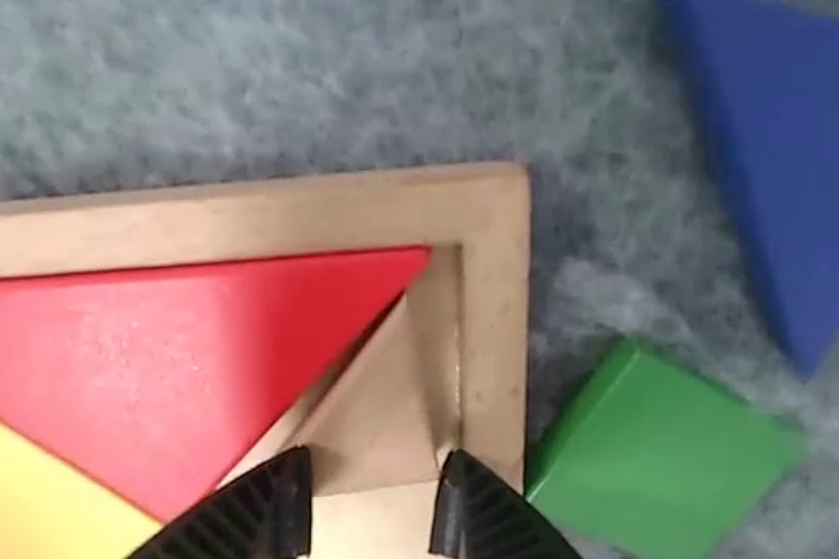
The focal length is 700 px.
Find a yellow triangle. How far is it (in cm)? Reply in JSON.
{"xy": [16, 531], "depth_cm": 13.1}
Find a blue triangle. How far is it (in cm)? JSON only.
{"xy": [759, 58], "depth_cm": 9.2}
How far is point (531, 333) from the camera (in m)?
0.121
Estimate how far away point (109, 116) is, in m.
0.108
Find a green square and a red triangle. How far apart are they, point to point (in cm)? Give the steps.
Green square: at (657, 462), depth ≈ 12.2 cm
Red triangle: at (147, 375), depth ≈ 11.6 cm
Difference across the image ≈ 8.8 cm
Depth difference = 12.2 - 11.6 = 0.6 cm
Total distance = √(difference across the image² + depth difference²) = √(8.8² + 0.6²) = 8.8 cm
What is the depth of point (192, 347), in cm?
11.4
